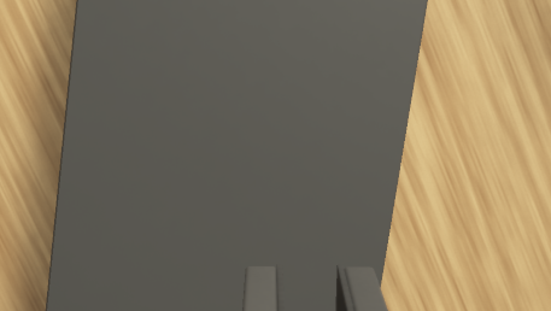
In camera coordinates, the box near [234, 91] has a depth of 10.1in.
Relative to the camera, the spot at [24, 197] sits at a depth of 11.4in.
Along the camera's viewing axis, the spot at [281, 59] is 10.1in out.
Looking through the camera, the spot at [353, 217] is about 10.5in away.
Relative to the camera, the spot at [365, 121] sits at a depth of 10.2in.
Measured point to point, the box near [234, 91] and the spot at [453, 21] are 3.4in apart.
